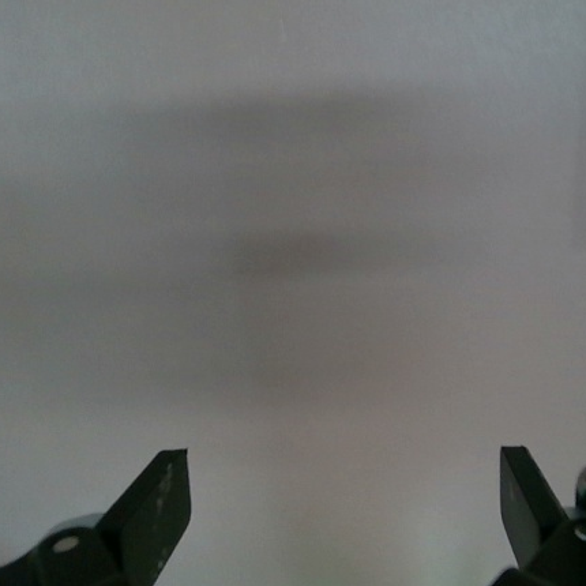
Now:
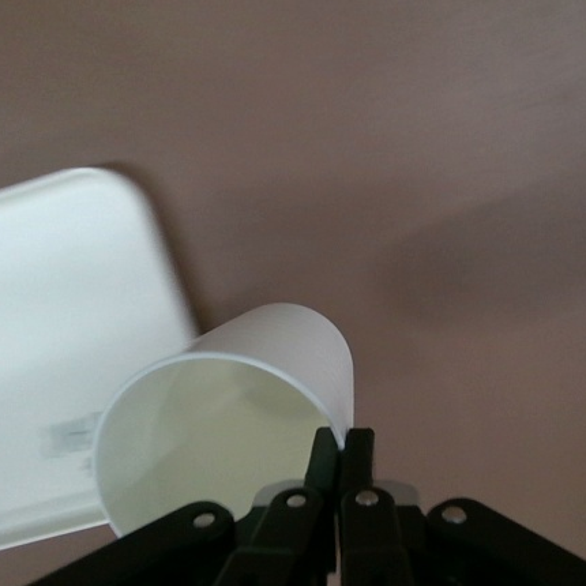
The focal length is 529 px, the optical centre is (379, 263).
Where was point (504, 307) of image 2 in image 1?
[124, 163]
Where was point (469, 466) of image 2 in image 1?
[91, 275]
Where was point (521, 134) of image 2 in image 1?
[147, 33]
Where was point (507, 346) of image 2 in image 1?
[124, 193]
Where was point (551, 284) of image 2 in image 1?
[159, 155]
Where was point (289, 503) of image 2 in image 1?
on the gripper
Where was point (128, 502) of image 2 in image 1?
out of view
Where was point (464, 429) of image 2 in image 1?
[89, 246]
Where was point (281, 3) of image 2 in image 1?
out of view
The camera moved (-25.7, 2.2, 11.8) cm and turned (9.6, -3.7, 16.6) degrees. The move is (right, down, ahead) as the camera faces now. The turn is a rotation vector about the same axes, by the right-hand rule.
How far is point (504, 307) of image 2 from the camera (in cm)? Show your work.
In image 1: (124, 163)
Lens distortion: small
Corrected for the turn = (124, 163) rotated by (-9.6, 3.7, -16.6) degrees = (161, 322)
Shift in x = 161 − 504 = -343 px
Pixels from centre = 161 − 379 = -218 px
Depth = (focal length × move right − pixels from centre × move ahead) / shift = (529 × (-25.7) − (-218) × 11.8) / (-343) = (-13595.3 − (-2572.4)) / (-343) = -11022.9 / (-343) = 32.1 cm
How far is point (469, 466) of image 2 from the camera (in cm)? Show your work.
In image 1: (91, 275)
Lens distortion: small
Corrected for the turn = (91, 275) rotated by (-9.6, 3.7, -16.6) degrees = (153, 439)
Shift in x = 153 − 469 = -316 px
Pixels from centre = 153 − 379 = -226 px
Depth = (focal length × move right − pixels from centre × move ahead) / shift = (529 × (-25.7) − (-226) × 11.8) / (-316) = (-13595.3 − (-2666.8)) / (-316) = -10928.5 / (-316) = 34.6 cm
